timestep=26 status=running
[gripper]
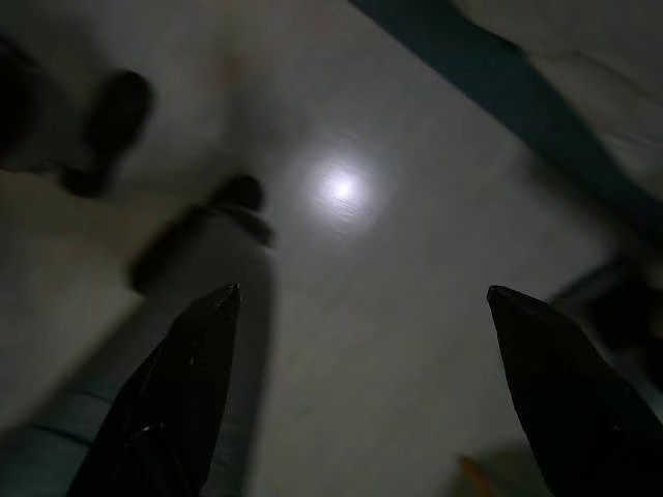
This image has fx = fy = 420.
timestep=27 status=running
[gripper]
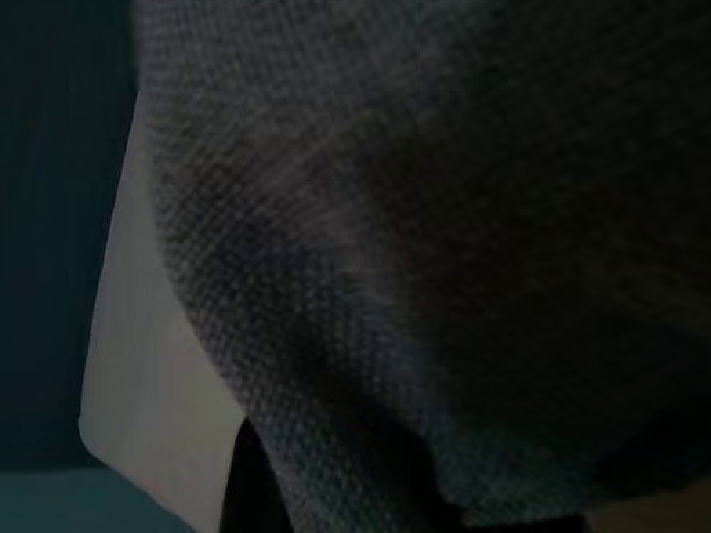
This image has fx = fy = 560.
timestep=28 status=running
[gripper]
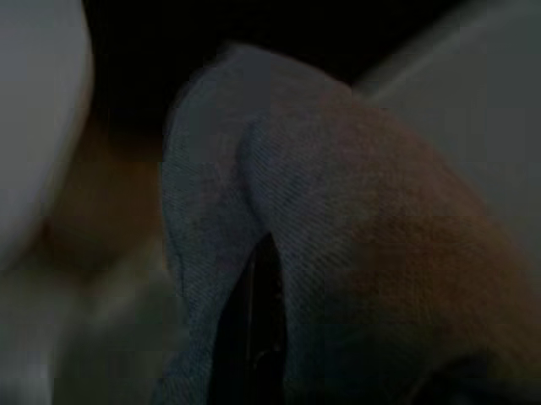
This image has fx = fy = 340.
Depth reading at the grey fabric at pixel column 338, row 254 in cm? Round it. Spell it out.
seven centimetres
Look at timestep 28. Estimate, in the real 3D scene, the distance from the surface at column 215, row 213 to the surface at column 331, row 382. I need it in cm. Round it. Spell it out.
six centimetres
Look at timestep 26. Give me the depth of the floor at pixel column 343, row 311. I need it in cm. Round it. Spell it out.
sixty-seven centimetres
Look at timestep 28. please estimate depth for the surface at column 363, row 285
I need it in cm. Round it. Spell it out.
seven centimetres
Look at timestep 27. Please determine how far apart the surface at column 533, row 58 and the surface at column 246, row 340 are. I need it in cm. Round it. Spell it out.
five centimetres
